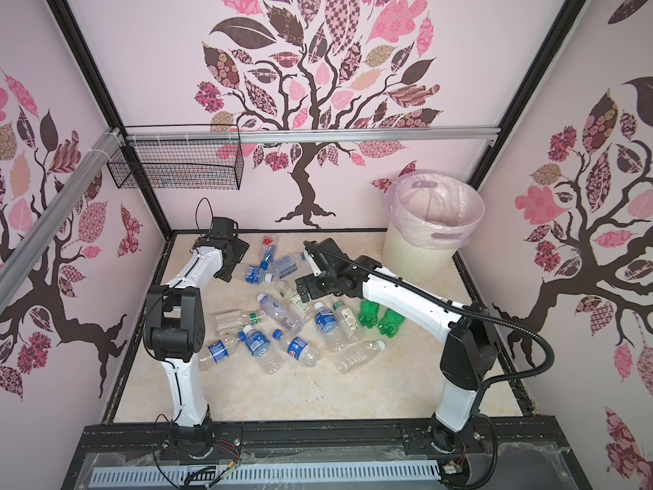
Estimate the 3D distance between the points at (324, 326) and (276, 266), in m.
0.281
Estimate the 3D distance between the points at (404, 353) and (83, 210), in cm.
99.7
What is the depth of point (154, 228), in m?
1.178
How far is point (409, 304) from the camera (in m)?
0.532
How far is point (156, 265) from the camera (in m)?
1.177
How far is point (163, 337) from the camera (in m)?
0.536
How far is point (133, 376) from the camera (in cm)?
85.9
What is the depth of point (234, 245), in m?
0.917
